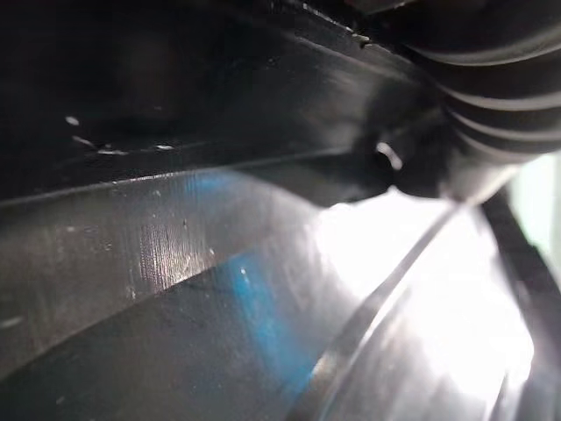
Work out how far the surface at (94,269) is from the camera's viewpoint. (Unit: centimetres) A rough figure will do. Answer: 6 cm
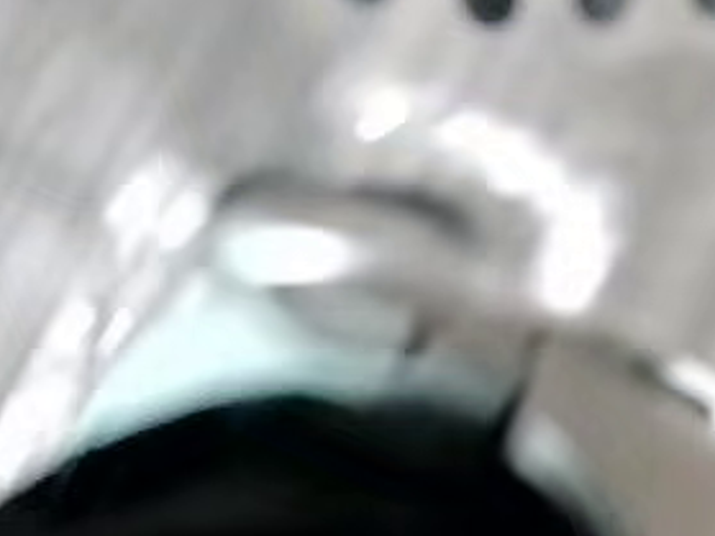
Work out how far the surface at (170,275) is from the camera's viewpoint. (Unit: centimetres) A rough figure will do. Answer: 61 cm
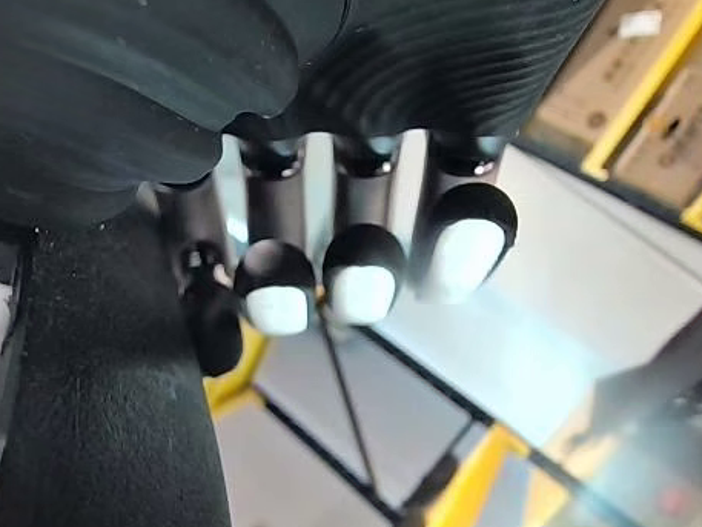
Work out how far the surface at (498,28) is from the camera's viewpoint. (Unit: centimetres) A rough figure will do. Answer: 7 cm
